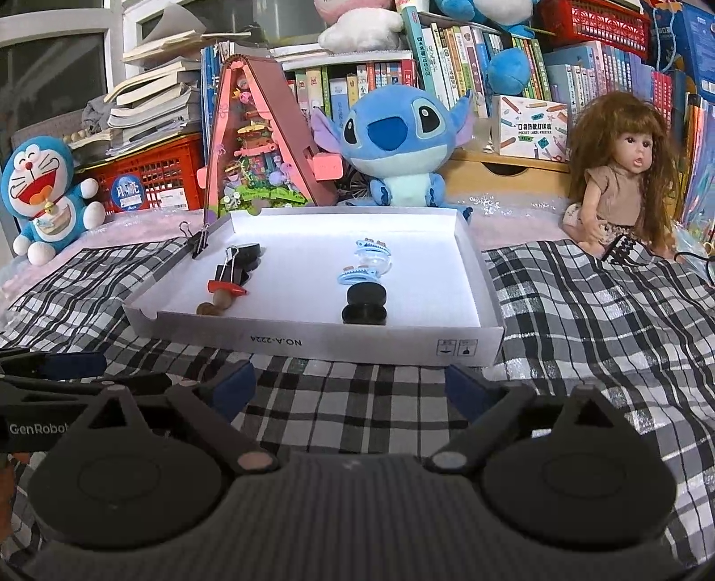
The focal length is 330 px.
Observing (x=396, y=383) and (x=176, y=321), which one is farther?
(x=176, y=321)

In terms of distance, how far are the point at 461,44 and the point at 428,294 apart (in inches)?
16.93

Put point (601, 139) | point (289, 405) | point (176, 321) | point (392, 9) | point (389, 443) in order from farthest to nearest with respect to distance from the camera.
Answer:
point (392, 9), point (601, 139), point (176, 321), point (289, 405), point (389, 443)

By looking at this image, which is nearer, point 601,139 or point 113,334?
point 113,334

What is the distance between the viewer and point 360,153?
384 mm

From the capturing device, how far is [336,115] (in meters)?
0.503

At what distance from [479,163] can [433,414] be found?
1.306 ft

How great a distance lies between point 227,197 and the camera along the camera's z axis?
432mm

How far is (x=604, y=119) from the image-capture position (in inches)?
11.75

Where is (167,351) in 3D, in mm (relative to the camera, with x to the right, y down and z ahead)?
(-150, 54, 235)

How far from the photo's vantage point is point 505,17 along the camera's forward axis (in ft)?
1.240

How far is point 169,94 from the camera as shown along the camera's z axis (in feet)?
1.383

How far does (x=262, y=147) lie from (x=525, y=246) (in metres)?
0.345

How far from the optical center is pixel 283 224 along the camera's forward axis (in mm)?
412

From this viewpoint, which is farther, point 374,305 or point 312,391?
point 374,305

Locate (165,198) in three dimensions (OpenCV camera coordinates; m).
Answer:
(-0.349, -0.161, 0.532)

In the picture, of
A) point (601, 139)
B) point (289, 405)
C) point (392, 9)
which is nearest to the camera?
point (289, 405)

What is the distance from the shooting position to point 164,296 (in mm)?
287

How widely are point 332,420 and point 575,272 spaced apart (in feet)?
0.946

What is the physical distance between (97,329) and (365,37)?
53.2 centimetres

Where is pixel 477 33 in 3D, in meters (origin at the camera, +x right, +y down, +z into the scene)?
(0.199, -0.408, 0.399)

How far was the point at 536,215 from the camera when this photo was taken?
1.418 feet

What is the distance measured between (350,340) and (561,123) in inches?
18.50
